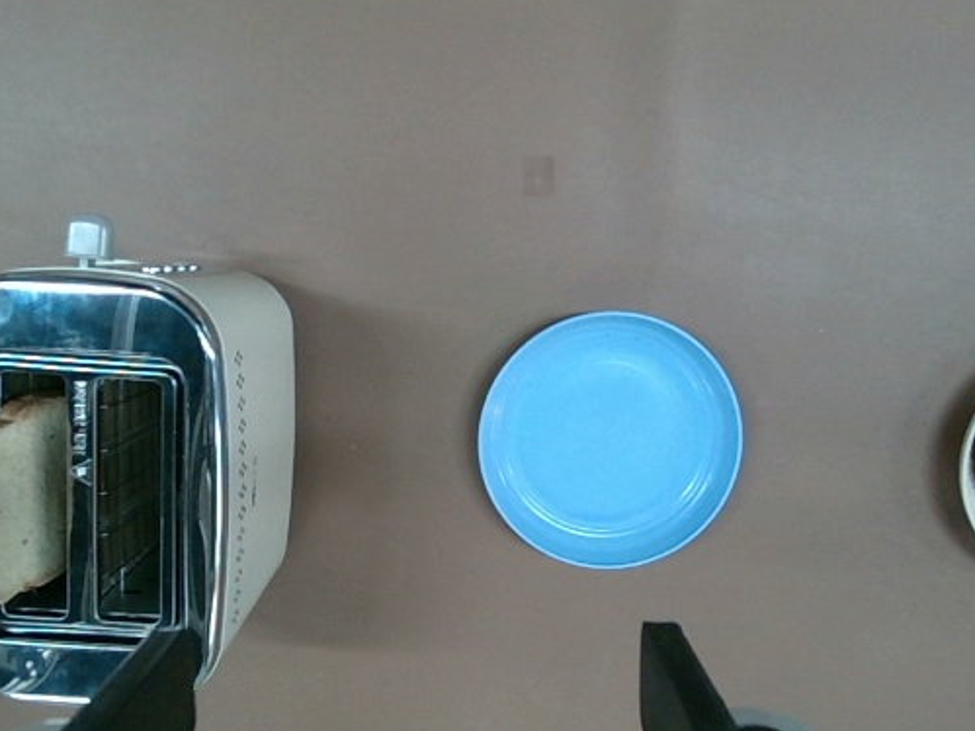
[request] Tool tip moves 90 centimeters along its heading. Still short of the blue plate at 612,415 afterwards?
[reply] no
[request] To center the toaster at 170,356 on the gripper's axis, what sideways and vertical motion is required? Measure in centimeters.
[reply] 14.8 to the left, 4.1 up
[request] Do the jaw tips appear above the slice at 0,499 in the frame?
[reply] no
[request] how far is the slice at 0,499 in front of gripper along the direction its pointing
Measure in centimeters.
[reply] 21.8
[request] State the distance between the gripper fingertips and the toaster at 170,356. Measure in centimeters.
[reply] 28.4
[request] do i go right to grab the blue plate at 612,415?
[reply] yes
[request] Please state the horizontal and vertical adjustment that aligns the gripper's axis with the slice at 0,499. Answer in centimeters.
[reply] 23.0 to the left, 3.0 down
